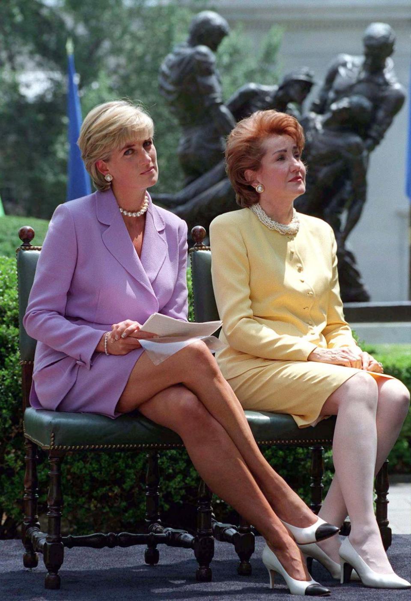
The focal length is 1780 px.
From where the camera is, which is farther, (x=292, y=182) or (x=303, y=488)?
(x=303, y=488)

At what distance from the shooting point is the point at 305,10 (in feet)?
186

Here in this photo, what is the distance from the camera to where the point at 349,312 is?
1902 centimetres

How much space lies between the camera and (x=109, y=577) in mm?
6270

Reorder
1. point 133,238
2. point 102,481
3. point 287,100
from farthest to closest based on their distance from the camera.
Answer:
point 287,100 → point 102,481 → point 133,238

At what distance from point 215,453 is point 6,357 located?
2.26m

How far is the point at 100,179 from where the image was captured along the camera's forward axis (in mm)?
6531

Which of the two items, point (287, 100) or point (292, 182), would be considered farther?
point (287, 100)

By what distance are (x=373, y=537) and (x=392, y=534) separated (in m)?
2.12

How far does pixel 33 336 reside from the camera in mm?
6137

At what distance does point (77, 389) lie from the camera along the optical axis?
5992 millimetres

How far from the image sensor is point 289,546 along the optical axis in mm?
5512

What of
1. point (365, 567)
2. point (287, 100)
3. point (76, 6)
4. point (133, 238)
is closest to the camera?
point (365, 567)

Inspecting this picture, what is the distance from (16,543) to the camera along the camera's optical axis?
7.39m

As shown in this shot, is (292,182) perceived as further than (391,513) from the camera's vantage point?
No

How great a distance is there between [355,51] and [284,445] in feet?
169

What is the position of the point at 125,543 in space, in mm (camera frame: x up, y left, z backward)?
(-900, 297, -6590)

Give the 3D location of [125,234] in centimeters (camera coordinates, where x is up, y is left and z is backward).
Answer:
(24, 29, -639)

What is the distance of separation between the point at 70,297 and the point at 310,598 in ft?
5.14

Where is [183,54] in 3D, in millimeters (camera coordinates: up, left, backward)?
(2739, 250, -19781)

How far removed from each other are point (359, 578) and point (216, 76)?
1475 centimetres

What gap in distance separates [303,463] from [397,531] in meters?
0.53

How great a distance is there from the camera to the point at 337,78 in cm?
2191
